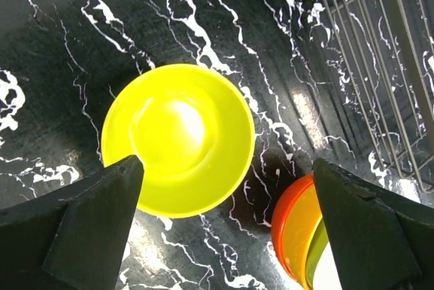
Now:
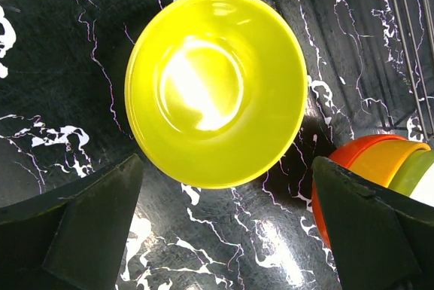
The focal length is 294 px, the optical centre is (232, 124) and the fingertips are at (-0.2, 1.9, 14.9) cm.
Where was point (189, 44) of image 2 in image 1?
[161, 98]
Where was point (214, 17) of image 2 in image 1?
[181, 80]
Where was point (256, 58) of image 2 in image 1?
[217, 109]
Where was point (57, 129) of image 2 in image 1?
[54, 168]
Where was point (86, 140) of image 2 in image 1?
[76, 176]
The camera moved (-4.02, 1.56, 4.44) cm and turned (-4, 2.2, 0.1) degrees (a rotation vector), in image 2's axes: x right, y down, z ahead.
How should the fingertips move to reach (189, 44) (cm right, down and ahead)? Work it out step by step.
Same point in image 1: (161, 98)
Lens distortion: small
With the camera's turn undone = (161, 98) rotated by (4, -2.2, -0.1) degrees = (148, 77)
Disparity in x = 148 - 189 = -41 px
Pixels from centre = 148 - 232 = -84 px
Depth = (focal length × move right - pixels from centre × move ahead) / disparity = (294 × (-4.02) - (-84) × 4.44) / (-41) = (-1181.88 - (-372.96)) / (-41) = -808.92 / (-41) = 19.7 cm
Right of the camera = (x - centre x) × depth / focal length = (189 - 232) × 19.7 / 294 = -2.9 cm
Down from the camera = (y - centre y) × depth / focal length = (44 - 124) × 19.7 / 294 = -5.4 cm
From the fingertips = (right, down, depth) - fingertips = (-2.9, -5.4, 19.7) - (-0.2, 1.9, 14.9) = (-2.7, -7.3, 4.8) cm
Would the fingertips close on that exact spot? no
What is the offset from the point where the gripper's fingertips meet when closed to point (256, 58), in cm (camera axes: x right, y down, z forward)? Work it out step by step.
Same point in image 1: (217, 109)
Lens distortion: small
With the camera's turn undone = (217, 109) rotated by (4, -2.2, -0.1) degrees = (205, 88)
Disparity in x = 205 - 256 = -51 px
Pixels from centre = 205 - 232 = -27 px
Depth = (focal length × move right - pixels from centre × move ahead) / disparity = (294 × (-4.02) - (-27) × 4.44) / (-51) = (-1181.88 - (-119.88)) / (-51) = -1062 / (-51) = 20.8 cm
Right of the camera = (x - centre x) × depth / focal length = (256 - 232) × 20.8 / 294 = 1.7 cm
Down from the camera = (y - centre y) × depth / focal length = (58 - 124) × 20.8 / 294 = -4.7 cm
From the fingertips = (right, down, depth) - fingertips = (1.7, -4.7, 20.8) - (-0.2, 1.9, 14.9) = (1.9, -6.6, 5.9) cm
Would the fingertips close on that exact spot? no
